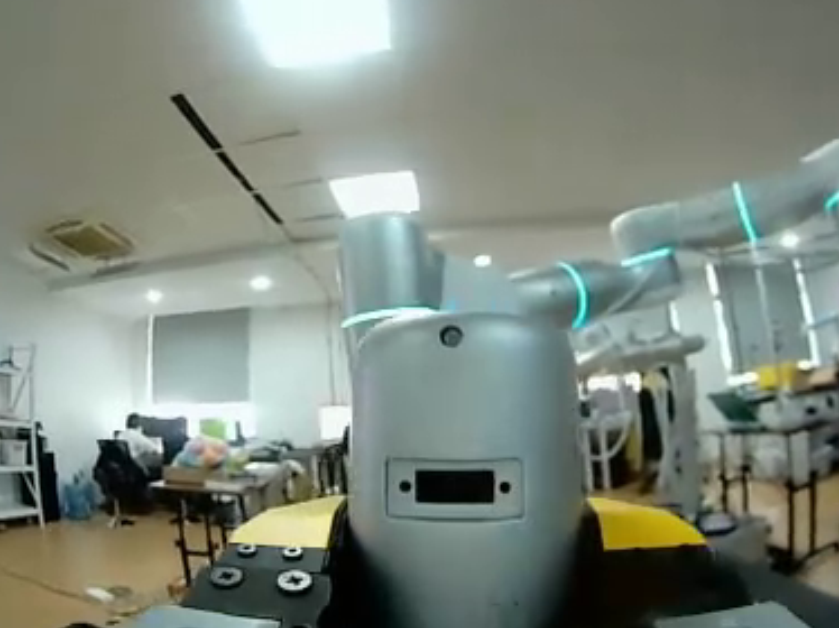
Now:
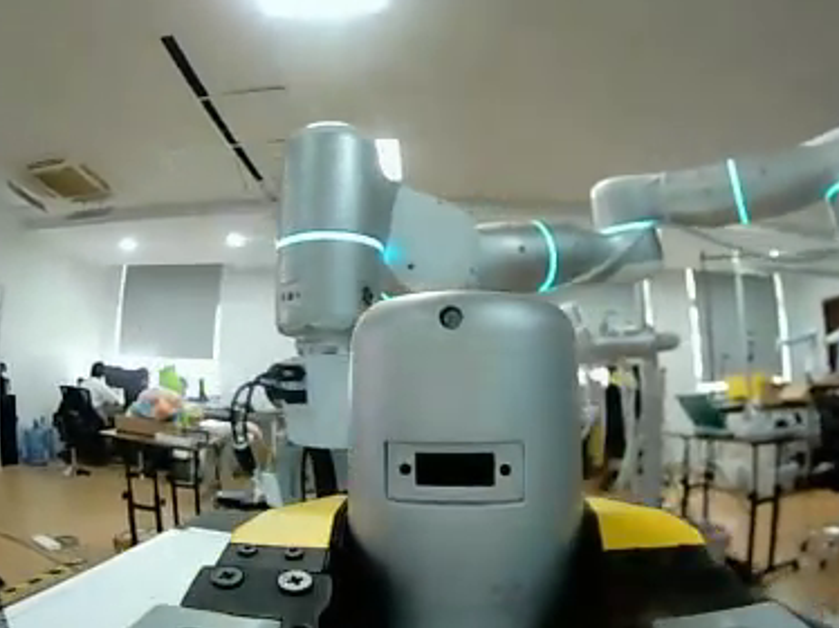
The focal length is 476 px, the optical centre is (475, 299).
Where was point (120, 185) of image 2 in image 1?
[141, 239]
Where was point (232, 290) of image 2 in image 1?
[261, 332]
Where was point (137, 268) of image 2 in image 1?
[165, 318]
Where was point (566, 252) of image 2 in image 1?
[593, 289]
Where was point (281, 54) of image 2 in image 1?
[290, 102]
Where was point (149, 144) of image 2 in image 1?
[167, 198]
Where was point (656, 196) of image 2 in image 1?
[670, 225]
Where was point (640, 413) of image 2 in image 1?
[674, 415]
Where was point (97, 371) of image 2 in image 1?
[133, 422]
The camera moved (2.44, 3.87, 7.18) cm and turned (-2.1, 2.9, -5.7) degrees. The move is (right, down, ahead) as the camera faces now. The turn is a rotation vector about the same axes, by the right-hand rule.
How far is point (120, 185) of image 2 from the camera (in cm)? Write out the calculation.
Same point in image 1: (141, 239)
Lens distortion: too large to triangulate
Depth by eye ≈ 318.4 cm
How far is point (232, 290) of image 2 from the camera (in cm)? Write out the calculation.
Same point in image 1: (261, 332)
Lens distortion: too large to triangulate
Depth by eye ≈ 498.4 cm
